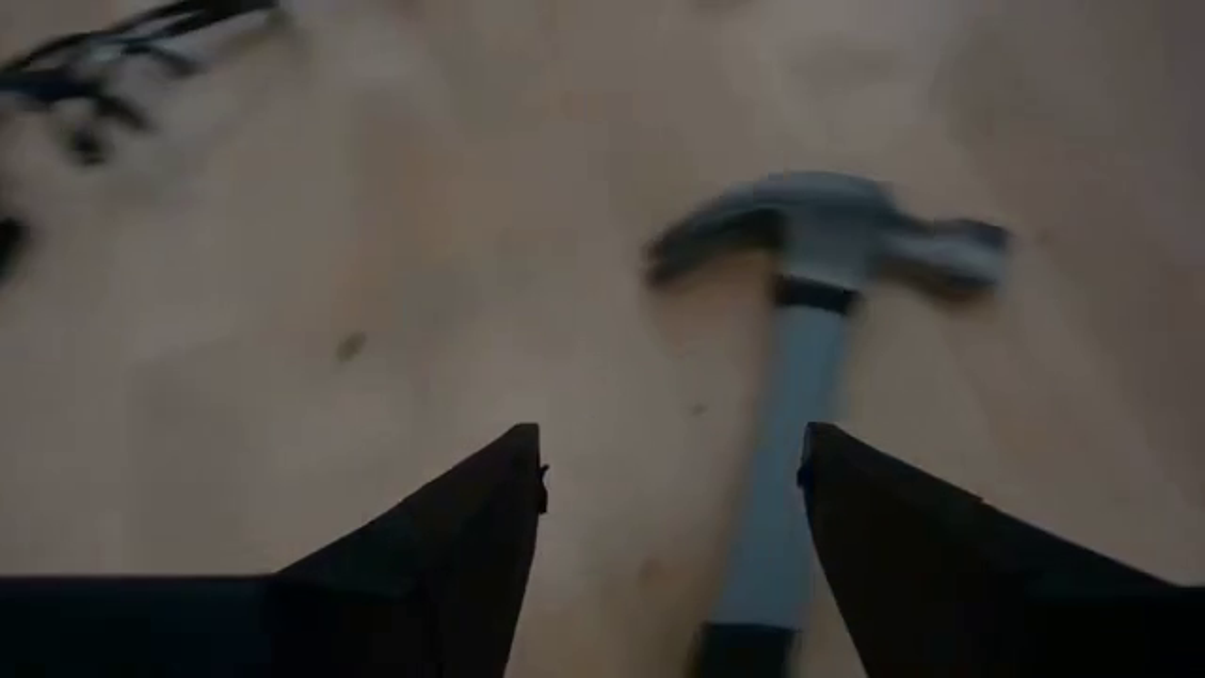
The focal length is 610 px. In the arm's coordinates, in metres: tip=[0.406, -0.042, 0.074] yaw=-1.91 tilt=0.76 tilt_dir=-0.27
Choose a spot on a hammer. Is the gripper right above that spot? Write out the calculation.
Hammer: pixel (825, 217)
Where the gripper would land: (659, 504)
Offset right in the image ≈ 0.054 m
Offset up in the image ≈ 0.084 m
Image right, in the arm's axes = (cos(yaw), sin(yaw)) = (cos(-1.91), sin(-1.91)) = (-0.333, -0.943)
Image up, in the arm's axes = (-sin(yaw), cos(yaw)) = (0.943, -0.333)
Move = offset right × image right + offset up × image up = 0.054 × (-0.333, -0.943) + 0.084 × (0.943, -0.333) = (0.061, -0.079) m
Goal = tip + move = (0.406, -0.042) + (0.061, -0.079) = (0.467, -0.121) m
Length of the move = √(0.061² + (-0.079)²) = 0.100 m
Lined up (within 0.02 m)? 0.100 ≥ 0.02, so no
